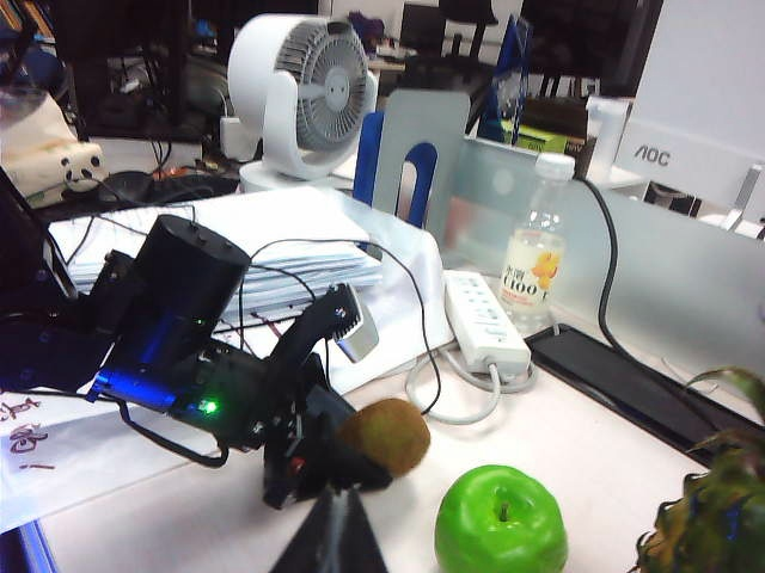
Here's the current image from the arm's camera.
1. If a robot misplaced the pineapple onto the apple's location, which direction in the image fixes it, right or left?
Right
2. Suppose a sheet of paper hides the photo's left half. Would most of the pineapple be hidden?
No
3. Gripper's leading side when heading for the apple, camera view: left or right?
Right
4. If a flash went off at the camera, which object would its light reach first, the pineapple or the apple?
The pineapple
